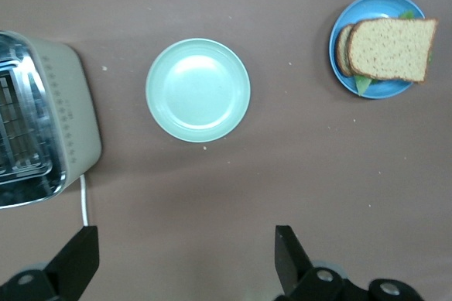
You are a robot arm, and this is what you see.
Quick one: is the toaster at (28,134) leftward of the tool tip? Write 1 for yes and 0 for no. 1
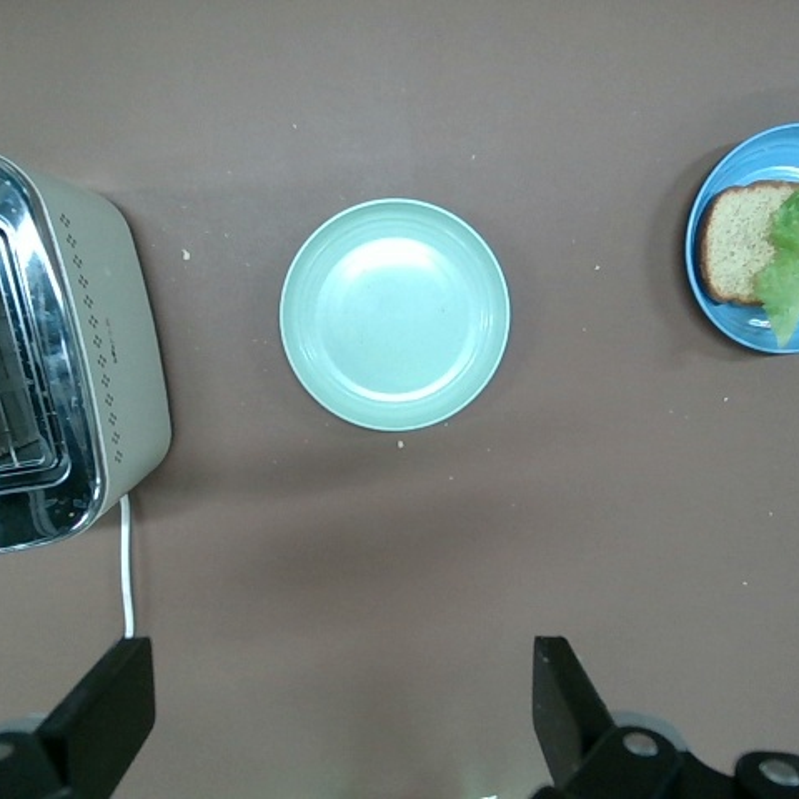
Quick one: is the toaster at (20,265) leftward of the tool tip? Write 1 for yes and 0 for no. 1
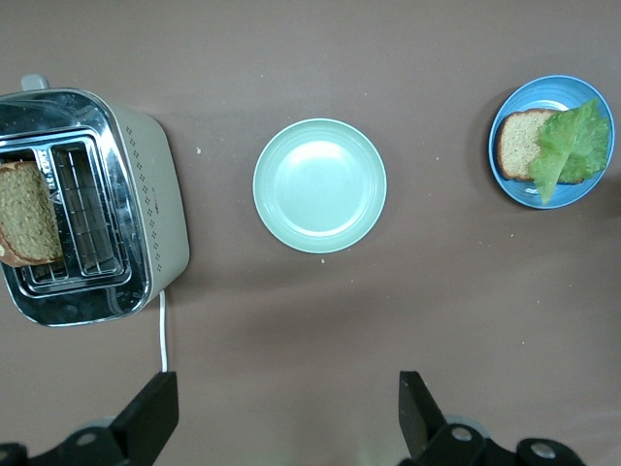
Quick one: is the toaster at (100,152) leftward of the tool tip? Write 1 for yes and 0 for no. 1
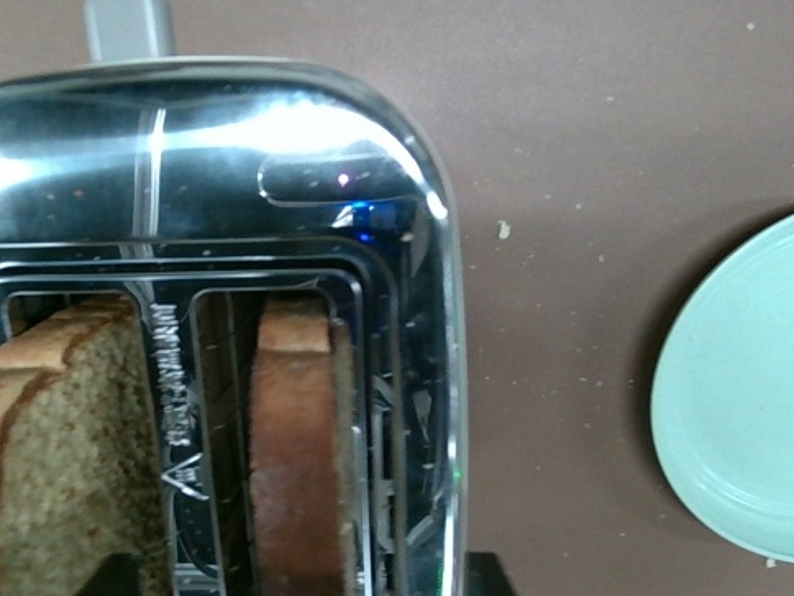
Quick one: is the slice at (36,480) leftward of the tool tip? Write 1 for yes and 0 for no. 1
